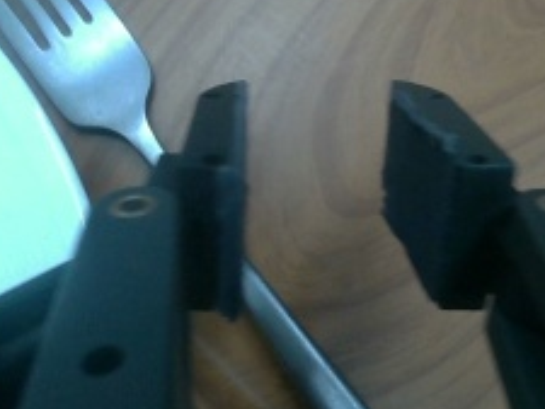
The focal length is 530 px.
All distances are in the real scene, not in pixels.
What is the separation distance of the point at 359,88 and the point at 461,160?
0.06 meters

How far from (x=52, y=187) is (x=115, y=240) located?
2.6 centimetres

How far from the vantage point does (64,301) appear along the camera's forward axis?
2.43 inches

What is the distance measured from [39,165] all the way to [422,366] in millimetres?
95

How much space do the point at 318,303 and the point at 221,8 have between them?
0.07 m

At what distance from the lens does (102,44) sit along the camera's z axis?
0.12m

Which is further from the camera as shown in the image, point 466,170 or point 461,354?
point 461,354

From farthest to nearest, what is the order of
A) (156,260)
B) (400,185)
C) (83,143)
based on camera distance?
(83,143) > (400,185) > (156,260)

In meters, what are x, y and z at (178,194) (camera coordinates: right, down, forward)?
(-0.014, -0.002, 0.080)

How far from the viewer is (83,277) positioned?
6.5cm

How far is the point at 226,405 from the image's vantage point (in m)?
0.12

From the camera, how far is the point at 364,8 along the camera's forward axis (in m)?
0.13

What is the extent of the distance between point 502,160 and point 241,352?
72 millimetres

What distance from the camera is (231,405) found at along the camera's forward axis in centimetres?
12.0

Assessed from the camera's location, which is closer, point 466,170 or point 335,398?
point 466,170

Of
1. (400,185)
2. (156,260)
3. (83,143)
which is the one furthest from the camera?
(83,143)

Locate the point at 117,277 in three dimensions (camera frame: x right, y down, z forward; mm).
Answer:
(-19, 9, 65)

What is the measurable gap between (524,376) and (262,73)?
0.09 meters

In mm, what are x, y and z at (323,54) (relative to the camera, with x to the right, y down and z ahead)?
(13, -37, 129)

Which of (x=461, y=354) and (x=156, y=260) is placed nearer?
(x=156, y=260)

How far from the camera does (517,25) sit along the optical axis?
0.14 m

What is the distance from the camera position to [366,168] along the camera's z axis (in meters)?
0.13

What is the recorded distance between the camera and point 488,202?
0.08 m
